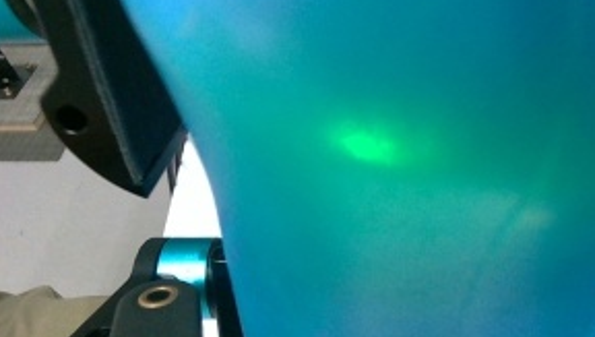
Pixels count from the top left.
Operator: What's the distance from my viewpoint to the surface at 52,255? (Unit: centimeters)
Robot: 117.0 cm
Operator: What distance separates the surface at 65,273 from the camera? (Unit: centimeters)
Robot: 112.7 cm
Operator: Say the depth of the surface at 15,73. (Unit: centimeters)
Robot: 163.8 cm
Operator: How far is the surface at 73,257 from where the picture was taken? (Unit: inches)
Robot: 45.7 in
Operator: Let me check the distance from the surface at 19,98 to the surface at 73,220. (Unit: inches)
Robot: 24.0 in
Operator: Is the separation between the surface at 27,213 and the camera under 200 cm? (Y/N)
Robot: Y
